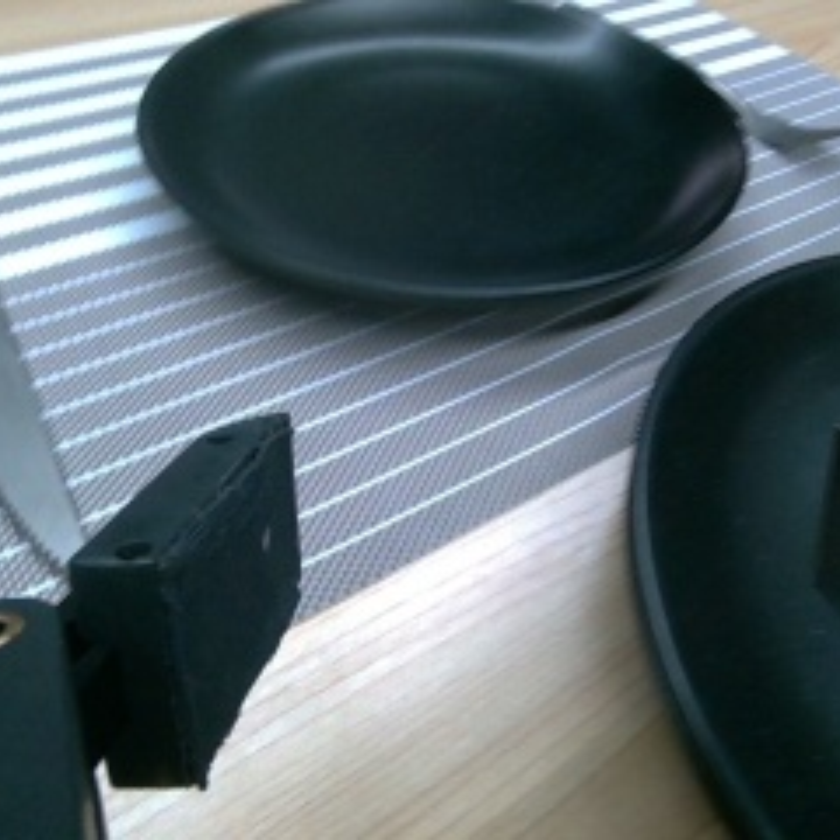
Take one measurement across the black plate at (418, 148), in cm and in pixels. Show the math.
Actual span ≈ 19.8 cm
Opposite edges: (145, 152), (743, 152)
Span in the image = 743 - 145 = 598 px
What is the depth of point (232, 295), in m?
0.235
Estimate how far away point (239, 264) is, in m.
0.245
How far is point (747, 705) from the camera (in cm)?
13.6
